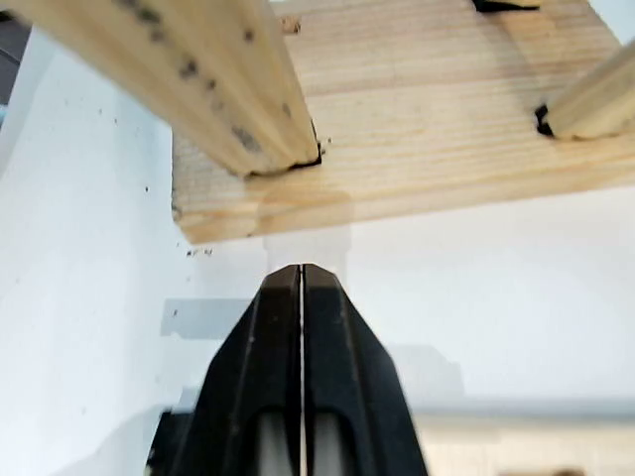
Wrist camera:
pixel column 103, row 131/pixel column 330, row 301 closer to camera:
Pixel column 330, row 301.
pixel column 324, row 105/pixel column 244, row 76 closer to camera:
Pixel column 244, row 76.
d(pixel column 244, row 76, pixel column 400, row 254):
9.7 centimeters.
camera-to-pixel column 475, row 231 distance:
14.2 centimeters.
